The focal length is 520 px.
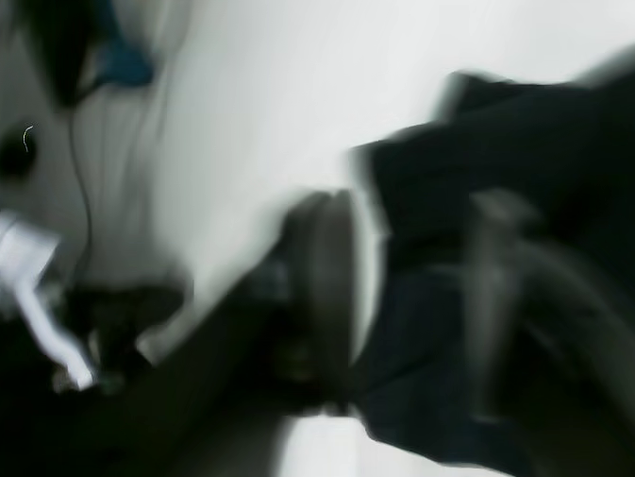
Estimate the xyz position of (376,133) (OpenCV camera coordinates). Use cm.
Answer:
(4.3, -7.3, 36.5)

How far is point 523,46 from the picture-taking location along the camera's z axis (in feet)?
0.920

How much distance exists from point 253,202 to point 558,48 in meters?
0.281

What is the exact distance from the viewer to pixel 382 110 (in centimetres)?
36.3

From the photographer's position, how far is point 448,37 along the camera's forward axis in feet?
1.058

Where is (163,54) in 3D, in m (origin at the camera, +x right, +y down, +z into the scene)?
(-0.158, -0.195, 0.605)

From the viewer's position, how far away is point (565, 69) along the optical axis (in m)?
0.260

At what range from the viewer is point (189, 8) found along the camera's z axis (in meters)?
0.573

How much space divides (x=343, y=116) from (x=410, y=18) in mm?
82

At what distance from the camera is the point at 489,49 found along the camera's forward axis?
0.297m

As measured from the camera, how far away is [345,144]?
1.274 feet

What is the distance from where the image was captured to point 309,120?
419 mm

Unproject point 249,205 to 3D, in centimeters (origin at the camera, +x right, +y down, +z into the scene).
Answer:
(-5.6, -2.8, 47.0)

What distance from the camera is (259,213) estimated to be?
18.10 inches

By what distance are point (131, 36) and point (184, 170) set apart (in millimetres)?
180
